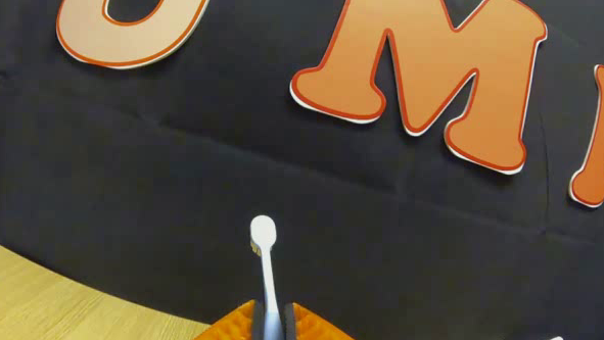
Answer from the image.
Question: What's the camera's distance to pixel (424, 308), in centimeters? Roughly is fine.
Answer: 50

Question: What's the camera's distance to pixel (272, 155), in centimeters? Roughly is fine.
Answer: 41

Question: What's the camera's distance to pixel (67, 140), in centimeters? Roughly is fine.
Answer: 38

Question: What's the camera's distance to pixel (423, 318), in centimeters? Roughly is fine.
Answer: 50

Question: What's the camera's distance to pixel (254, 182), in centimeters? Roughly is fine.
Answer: 42

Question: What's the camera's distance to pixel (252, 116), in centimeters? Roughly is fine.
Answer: 40

